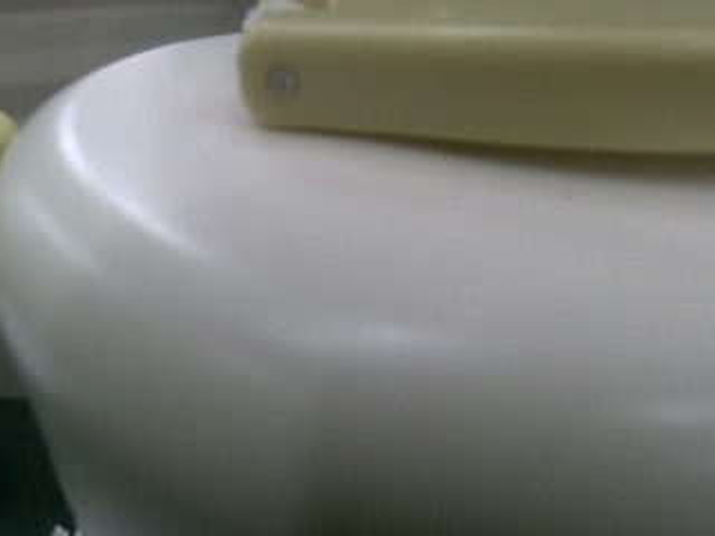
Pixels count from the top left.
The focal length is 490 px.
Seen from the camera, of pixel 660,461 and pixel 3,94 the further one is pixel 3,94.
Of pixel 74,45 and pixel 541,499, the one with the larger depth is pixel 74,45.
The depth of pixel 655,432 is 3.8 centimeters.
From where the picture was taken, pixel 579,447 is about 3.8 centimeters away.
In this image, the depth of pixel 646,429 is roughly 3.8 centimeters.
